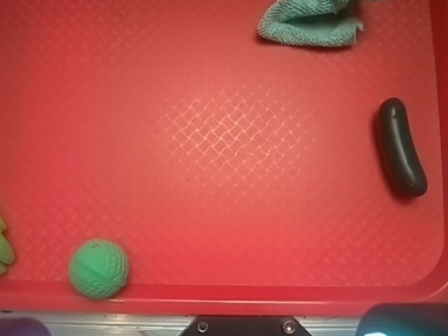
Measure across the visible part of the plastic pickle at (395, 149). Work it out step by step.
Actual size ≈ 2.5 cm
Edges: (379, 154), (413, 144)
Size in the image = √((413 − 379)² + (154 − 144)²) = 35 px
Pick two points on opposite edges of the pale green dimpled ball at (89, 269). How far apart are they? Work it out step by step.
Actual size ≈ 4.3 cm
Edges: (68, 269), (129, 269)
Size in the image = 129 − 68 = 61 px
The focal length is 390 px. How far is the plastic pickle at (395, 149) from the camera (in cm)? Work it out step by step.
Depth = focal length × actual size / size in the image = 390 × 2.5 / 35 = 27.9 cm
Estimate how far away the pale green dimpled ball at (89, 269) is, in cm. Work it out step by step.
Depth = focal length × actual size / size in the image = 390 × 4.3 / 61 = 27.5 cm
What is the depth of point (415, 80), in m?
0.32
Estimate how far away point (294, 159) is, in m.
0.31
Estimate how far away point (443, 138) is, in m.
0.31
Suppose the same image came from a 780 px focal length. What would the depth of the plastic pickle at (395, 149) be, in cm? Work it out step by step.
Depth = focal length × actual size / size in the image = 780 × 2.5 / 35 = 55.7 cm
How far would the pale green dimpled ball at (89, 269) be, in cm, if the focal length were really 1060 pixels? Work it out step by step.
Depth = focal length × actual size / size in the image = 1060 × 4.3 / 61 = 74.7 cm
